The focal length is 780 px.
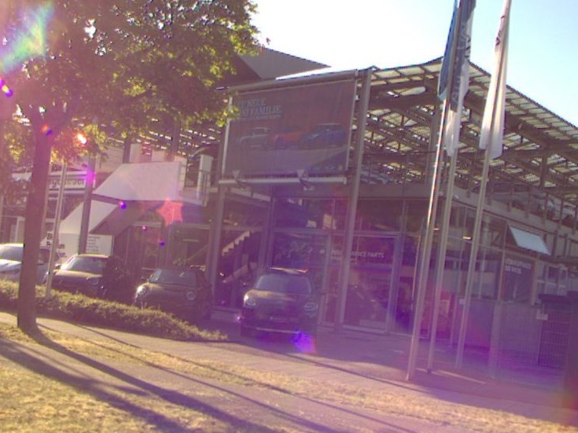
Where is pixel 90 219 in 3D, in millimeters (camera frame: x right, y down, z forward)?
(-7161, 88, 27485)

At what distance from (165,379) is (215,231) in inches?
621

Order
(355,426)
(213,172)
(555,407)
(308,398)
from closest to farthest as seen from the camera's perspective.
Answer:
(355,426)
(308,398)
(555,407)
(213,172)

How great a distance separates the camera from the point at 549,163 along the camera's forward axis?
38429 millimetres

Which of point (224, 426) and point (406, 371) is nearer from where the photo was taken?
point (224, 426)

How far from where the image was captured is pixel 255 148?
24859 millimetres

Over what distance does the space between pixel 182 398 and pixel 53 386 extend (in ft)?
4.89

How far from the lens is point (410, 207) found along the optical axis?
2804cm

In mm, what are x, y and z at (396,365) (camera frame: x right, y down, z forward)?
(2213, 3000, 16320)

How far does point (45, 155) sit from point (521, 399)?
912 cm

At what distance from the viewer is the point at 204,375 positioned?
35.8ft

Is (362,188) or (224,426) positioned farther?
(362,188)

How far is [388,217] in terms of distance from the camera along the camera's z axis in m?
26.5

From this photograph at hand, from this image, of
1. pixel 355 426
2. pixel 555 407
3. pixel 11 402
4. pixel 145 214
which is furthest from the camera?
pixel 145 214

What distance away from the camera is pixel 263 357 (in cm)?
1485

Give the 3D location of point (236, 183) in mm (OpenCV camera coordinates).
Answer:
(-1701, -989, 24538)

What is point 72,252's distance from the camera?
27120mm

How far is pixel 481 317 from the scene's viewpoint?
22.5 meters

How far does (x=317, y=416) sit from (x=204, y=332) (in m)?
10.6

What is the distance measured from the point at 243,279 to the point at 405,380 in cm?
2127

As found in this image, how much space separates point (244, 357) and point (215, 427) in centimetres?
724

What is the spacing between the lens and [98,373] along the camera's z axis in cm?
987

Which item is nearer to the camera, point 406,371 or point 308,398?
point 308,398
